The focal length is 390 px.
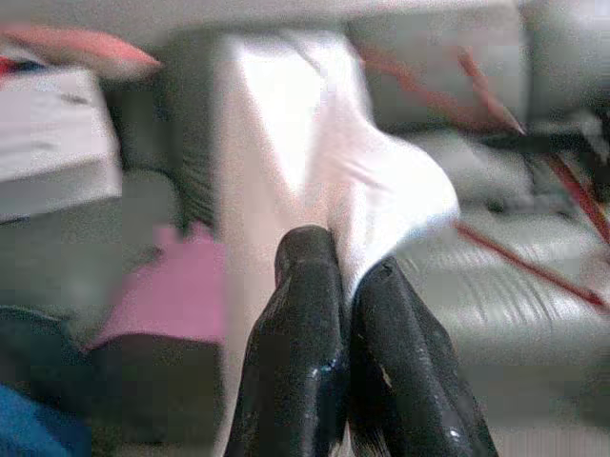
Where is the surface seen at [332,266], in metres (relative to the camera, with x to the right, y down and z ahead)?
(0.005, 0.007, 0.072)

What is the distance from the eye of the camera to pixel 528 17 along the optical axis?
981 millimetres

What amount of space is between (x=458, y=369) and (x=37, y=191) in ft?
3.224

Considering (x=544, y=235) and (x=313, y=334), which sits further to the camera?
(x=544, y=235)

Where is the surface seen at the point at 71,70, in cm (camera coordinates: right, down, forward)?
(-49.4, -32.8, 81.3)

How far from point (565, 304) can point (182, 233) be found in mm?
824

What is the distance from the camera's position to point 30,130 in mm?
790

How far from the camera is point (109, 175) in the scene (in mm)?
881

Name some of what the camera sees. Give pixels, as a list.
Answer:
- white garment (315, 161)

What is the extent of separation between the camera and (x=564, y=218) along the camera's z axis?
98.4cm

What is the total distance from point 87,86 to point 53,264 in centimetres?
38.3

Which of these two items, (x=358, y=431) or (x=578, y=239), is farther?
(x=578, y=239)

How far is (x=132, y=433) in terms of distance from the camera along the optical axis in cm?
80.9

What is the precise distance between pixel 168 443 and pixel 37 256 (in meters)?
0.470

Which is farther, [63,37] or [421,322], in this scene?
[63,37]

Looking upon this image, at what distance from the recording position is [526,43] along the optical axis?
3.239 feet

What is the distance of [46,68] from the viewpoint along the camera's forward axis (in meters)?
0.837

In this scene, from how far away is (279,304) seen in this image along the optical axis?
6.5 cm
